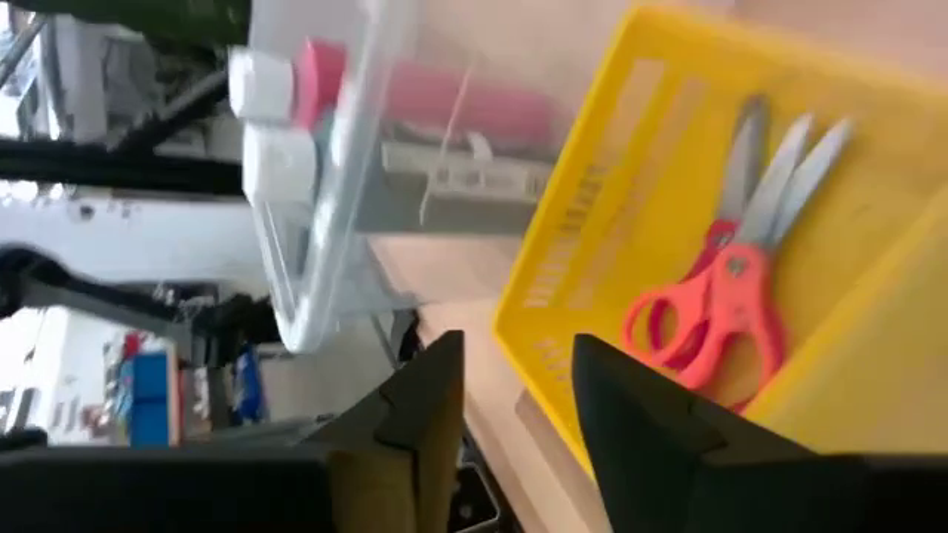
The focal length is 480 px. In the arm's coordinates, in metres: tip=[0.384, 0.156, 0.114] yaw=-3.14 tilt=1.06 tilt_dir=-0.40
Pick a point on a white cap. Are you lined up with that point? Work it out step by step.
White cap: at (258, 71)
Going straight down, the gripper lands at: (794, 319)
Gap right in the image ~ -0.137 m
Gap up in the image ~ 0.102 m
Image right, in the arm's axes = (cos(yaw), sin(yaw)) = (cos(-3.14), sin(-3.14)) = (-1.000, -0.002)
Image up, in the arm's axes = (-sin(yaw), cos(yaw)) = (0.002, -1.000)
Move = gap right * image right + gap up * image up = -0.137 * (-1.000, -0.002) + 0.102 * (0.002, -1.000) = (0.137, -0.102) m
New position = tip + move = (0.384, 0.156) + (0.137, -0.102) = (0.521, 0.054) m
Length of the move = sqrt(0.137**2 + (-0.102)**2) = 0.171 m
Lined up (within 0.02 m)? 0.171 >= 0.02, so no
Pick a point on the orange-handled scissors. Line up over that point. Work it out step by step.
Orange-handled scissors: at (722, 298)
Going straight down, the gripper lands at: (794, 319)
Gap right in the image ~ -0.021 m
Gap up in the image ~ 0.007 m
Image right, in the arm's axes = (cos(yaw), sin(yaw)) = (cos(-3.14), sin(-3.14)) = (-1.000, -0.002)
Image up, in the arm's axes = (-sin(yaw), cos(yaw)) = (0.002, -1.000)
Move = gap right * image right + gap up * image up = -0.021 * (-1.000, -0.002) + 0.007 * (0.002, -1.000) = (0.021, -0.007) m
New position = tip + move = (0.384, 0.156) + (0.021, -0.007) = (0.405, 0.149) m
Length of the move = sqrt(0.021**2 + (-0.007)**2) = 0.022 m
Lined up to begin with (within 0.02 m)? 0.022 >= 0.02, so no
